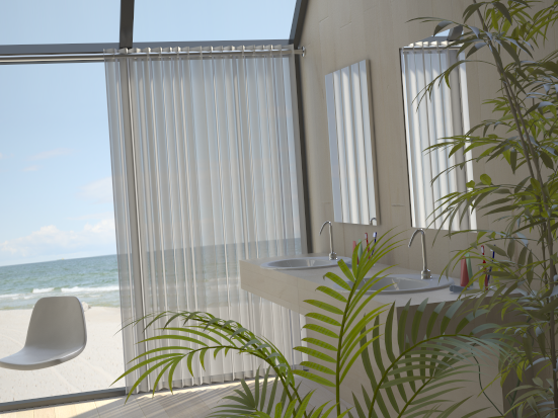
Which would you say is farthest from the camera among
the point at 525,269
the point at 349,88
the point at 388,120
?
the point at 349,88

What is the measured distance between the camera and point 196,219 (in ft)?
18.1

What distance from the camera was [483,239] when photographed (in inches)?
143

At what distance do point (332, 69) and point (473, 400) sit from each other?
7.62 feet

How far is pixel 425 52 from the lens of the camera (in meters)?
4.01

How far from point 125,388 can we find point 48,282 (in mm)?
10235

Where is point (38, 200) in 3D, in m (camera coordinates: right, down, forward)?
(-4.08, -0.14, 15.30)

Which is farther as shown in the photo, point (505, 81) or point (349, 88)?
point (349, 88)

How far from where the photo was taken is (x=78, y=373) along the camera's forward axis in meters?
15.5

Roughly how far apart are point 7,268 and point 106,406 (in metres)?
10.5

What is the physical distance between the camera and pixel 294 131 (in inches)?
224

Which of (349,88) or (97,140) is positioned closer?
(349,88)

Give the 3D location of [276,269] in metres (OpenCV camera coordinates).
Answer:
(-0.01, 0.32, 4.76)

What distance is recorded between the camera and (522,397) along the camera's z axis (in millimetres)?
2304

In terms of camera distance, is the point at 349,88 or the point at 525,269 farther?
the point at 349,88

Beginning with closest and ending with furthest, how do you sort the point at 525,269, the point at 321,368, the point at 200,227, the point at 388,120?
the point at 321,368 → the point at 525,269 → the point at 388,120 → the point at 200,227

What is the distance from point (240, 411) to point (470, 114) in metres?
1.94

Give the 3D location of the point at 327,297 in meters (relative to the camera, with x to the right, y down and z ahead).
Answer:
(0.21, 0.38, 3.93)

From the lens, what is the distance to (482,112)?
3556 millimetres

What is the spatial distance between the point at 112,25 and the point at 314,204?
1068 centimetres

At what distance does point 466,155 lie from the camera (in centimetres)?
372

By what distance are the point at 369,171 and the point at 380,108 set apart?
1.16 ft

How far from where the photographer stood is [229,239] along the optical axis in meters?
5.60
